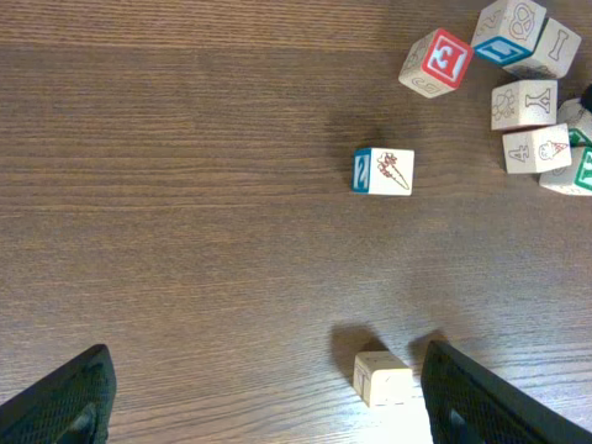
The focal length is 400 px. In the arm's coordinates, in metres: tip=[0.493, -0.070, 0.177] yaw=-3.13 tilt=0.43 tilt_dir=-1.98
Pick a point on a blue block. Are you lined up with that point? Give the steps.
Blue block: at (501, 51)
Where the gripper would land: (221, 253)
Gap right in the image ~ 0.196 m
Gap up in the image ~ 0.144 m
Image right, in the arm's axes = (cos(yaw), sin(yaw)) = (cos(-3.13), sin(-3.13)) = (-1.000, -0.012)
Image up, in the arm's axes = (-sin(yaw), cos(yaw)) = (0.012, -1.000)
Move = gap right * image right + gap up * image up = 0.196 * (-1.000, -0.012) + 0.144 * (0.012, -1.000) = (-0.194, -0.146) m
Goal = tip + move = (0.493, -0.070) + (-0.194, -0.146) = (0.299, -0.216) m
Length of the move = sqrt((-0.194)**2 + (-0.146)**2) = 0.243 m
Lined up (within 0.02 m)? 0.243 >= 0.02, so no
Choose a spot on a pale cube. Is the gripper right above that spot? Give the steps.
Pale cube: at (534, 148)
Where the gripper would land: (221, 253)
Gap right in the image ~ 0.218 m
Gap up in the image ~ 0.074 m
Image right, in the arm's axes = (cos(yaw), sin(yaw)) = (cos(-3.13), sin(-3.13)) = (-1.000, -0.012)
Image up, in the arm's axes = (-sin(yaw), cos(yaw)) = (0.012, -1.000)
Move = gap right * image right + gap up * image up = 0.218 * (-1.000, -0.012) + 0.074 * (0.012, -1.000) = (-0.217, -0.077) m
Goal = tip + move = (0.493, -0.070) + (-0.217, -0.077) = (0.276, -0.147) m
Length of the move = sqrt((-0.217)**2 + (-0.077)**2) = 0.230 m
Lined up (within 0.02 m)? 0.230 >= 0.02, so no
